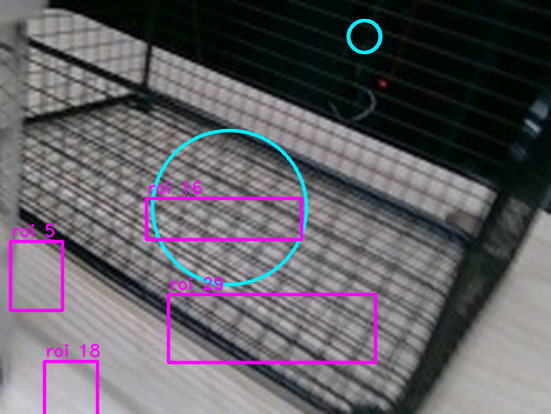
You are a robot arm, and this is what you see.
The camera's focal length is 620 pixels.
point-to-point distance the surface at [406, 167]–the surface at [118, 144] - 0.240 meters
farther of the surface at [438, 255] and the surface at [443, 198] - The surface at [443, 198]
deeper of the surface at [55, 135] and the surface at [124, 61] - The surface at [124, 61]
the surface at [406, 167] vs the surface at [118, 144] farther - The surface at [406, 167]
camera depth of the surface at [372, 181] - 0.495 meters
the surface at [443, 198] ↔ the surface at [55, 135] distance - 0.299 meters
